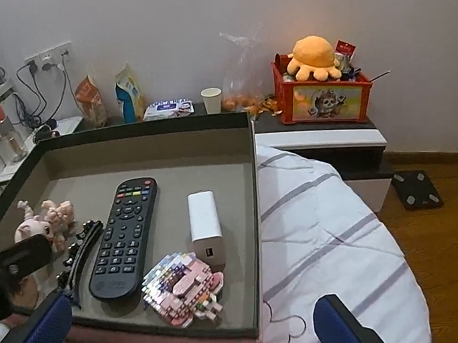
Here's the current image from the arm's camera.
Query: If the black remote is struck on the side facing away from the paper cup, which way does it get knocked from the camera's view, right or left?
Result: right
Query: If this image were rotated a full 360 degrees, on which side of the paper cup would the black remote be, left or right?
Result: left
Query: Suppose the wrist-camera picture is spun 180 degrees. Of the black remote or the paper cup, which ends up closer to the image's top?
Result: the black remote
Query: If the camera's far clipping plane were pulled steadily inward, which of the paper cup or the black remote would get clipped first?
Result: the paper cup
